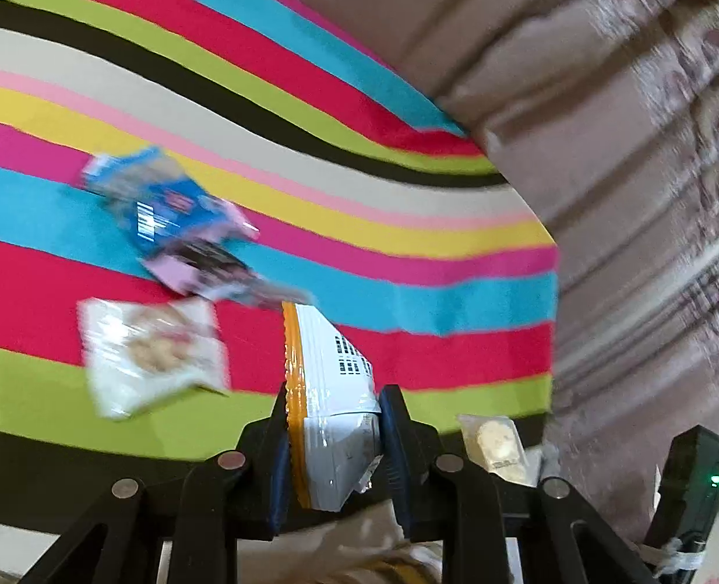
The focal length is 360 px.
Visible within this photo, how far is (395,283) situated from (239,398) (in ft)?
0.768

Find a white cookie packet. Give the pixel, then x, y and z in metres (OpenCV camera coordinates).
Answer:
(150,352), at (-0.106, 0.031, 0.159)

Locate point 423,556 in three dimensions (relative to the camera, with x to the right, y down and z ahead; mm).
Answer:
(39, 150, 162)

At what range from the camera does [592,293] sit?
86.9cm

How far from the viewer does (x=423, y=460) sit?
7.9 centimetres

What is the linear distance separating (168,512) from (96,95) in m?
0.344

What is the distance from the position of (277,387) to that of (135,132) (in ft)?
0.827

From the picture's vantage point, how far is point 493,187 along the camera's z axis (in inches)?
20.57

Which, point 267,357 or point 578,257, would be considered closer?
point 267,357

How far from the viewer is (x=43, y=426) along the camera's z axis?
0.108 meters

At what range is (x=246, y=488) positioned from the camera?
6.9 centimetres

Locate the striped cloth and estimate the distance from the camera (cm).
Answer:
(53, 271), 15.0 cm

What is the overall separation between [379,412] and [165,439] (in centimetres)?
11.8

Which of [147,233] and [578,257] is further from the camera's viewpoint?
[578,257]

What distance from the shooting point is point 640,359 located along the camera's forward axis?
1.243m

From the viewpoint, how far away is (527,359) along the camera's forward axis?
1.330 ft

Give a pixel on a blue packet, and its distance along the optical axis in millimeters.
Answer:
(158, 201), 191 millimeters

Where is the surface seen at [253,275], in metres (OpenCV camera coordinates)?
(-0.071, -0.011, 0.235)

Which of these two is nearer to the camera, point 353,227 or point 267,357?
point 267,357

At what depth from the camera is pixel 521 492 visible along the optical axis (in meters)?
0.068
